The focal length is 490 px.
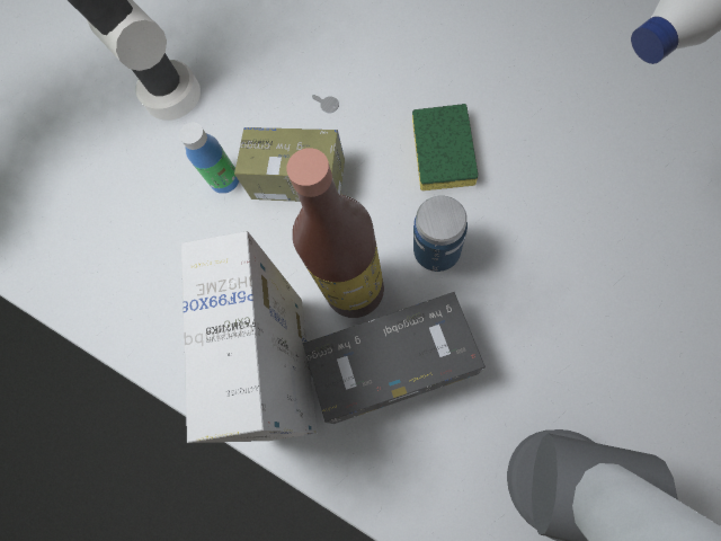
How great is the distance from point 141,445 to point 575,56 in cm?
146.0

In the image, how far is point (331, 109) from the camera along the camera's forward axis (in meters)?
0.718

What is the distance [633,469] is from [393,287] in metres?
0.321

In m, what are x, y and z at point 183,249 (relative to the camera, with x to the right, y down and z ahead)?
(-0.152, -0.018, 0.421)

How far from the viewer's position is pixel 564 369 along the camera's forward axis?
0.572 meters

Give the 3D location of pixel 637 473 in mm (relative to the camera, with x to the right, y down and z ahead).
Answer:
(220, 162, 391)

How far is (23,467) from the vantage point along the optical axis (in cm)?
145.8

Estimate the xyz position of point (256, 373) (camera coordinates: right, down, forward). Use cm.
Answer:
(-8.1, 8.0, 38.0)

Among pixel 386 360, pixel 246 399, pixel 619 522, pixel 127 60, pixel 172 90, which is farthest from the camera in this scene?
pixel 172 90

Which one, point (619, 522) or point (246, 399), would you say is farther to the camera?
point (246, 399)

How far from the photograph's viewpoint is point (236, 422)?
0.369 metres

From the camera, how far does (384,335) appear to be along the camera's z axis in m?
0.540

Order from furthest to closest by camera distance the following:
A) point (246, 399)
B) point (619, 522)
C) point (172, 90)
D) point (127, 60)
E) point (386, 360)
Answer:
point (172, 90)
point (127, 60)
point (386, 360)
point (246, 399)
point (619, 522)

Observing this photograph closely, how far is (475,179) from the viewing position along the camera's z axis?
2.108ft

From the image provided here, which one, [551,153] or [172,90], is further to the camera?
[172,90]

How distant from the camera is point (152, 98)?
71.6cm

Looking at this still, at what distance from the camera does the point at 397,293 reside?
2.038 ft

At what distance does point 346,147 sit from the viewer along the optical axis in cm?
69.8

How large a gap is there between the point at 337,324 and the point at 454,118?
0.319 meters

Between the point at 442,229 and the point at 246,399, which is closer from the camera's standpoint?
the point at 246,399

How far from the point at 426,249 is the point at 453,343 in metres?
0.110

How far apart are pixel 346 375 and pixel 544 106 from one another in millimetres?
466

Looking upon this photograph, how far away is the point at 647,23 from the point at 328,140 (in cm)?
36.3
